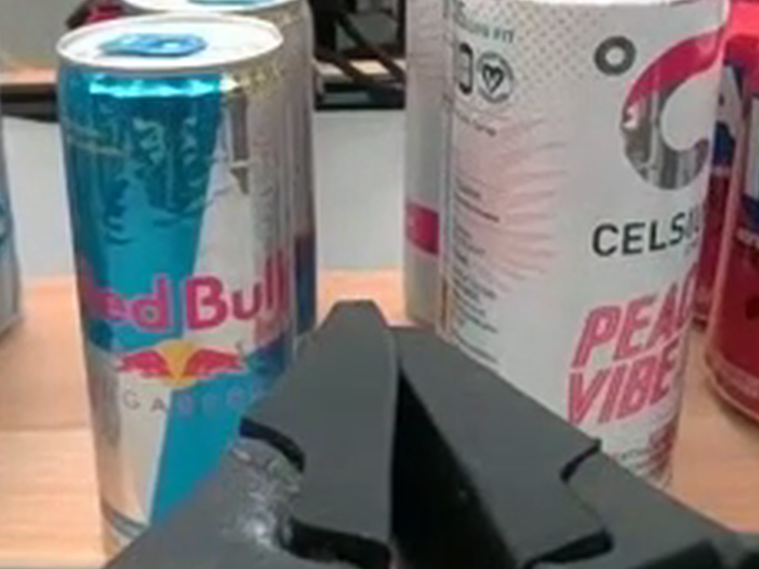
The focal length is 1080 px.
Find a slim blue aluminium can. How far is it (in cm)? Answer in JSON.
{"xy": [174, 94], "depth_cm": 23.3}
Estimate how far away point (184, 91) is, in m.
0.233
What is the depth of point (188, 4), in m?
0.282
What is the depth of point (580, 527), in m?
0.064
